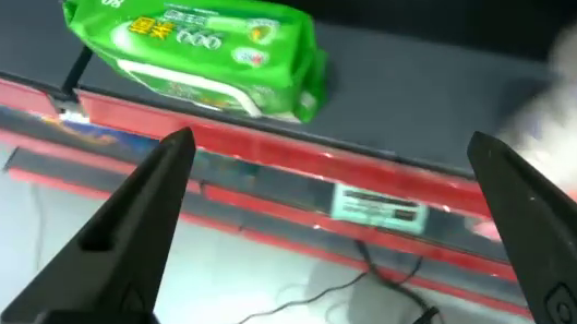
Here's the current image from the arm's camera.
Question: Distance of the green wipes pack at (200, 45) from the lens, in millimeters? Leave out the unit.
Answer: 273

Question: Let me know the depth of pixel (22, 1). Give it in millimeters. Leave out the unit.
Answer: 430

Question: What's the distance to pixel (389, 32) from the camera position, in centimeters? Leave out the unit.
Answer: 37.1

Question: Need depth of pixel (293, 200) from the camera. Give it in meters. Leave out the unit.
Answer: 0.719

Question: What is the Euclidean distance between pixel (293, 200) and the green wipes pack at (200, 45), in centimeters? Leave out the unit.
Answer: 48.1

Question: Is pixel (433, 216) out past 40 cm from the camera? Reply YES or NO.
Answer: YES

